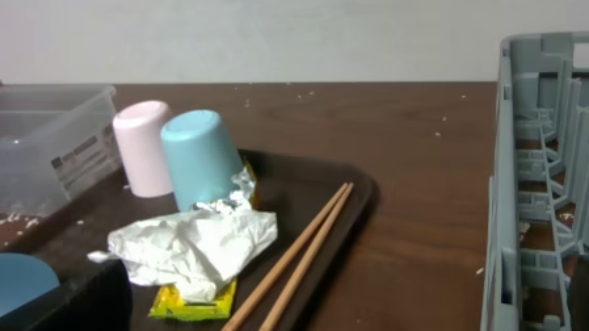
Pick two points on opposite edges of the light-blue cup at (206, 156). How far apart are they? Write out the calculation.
Actual size ≈ 6.2 cm
Endpoints: (168, 166), (236, 149)
Size in the image = √((236 − 168)² + (166 − 149)²) = 70 px
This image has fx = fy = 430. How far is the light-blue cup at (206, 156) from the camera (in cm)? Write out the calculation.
Distance from the camera = focal length × actual size / size in the image = 430 × 6.2 / 70 = 38.1 cm
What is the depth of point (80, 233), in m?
0.41
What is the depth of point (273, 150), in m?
0.50
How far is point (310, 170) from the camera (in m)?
0.44
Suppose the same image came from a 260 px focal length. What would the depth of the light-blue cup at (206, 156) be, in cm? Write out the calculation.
Distance from the camera = focal length × actual size / size in the image = 260 × 6.2 / 70 = 23.0 cm
